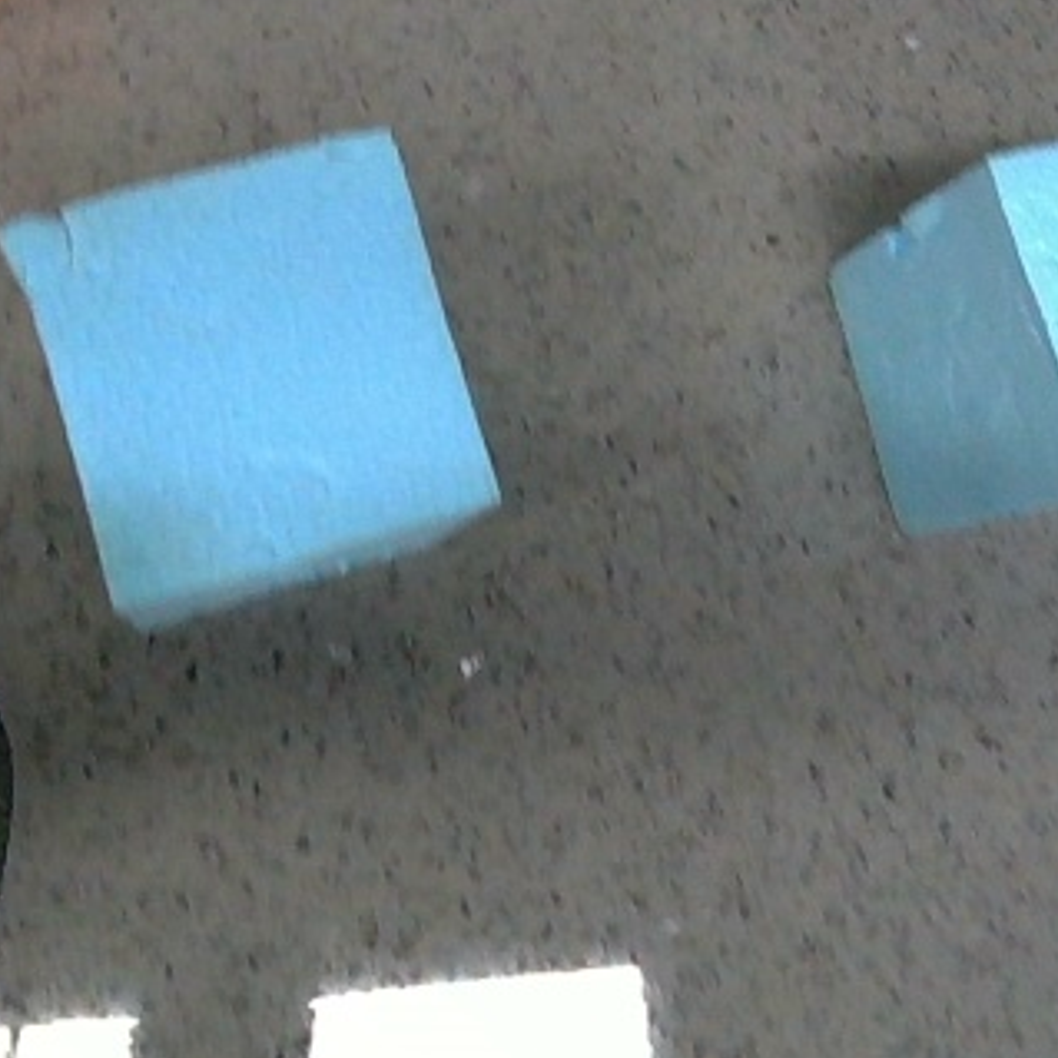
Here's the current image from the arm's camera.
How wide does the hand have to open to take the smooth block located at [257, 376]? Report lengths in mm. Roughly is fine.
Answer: 55
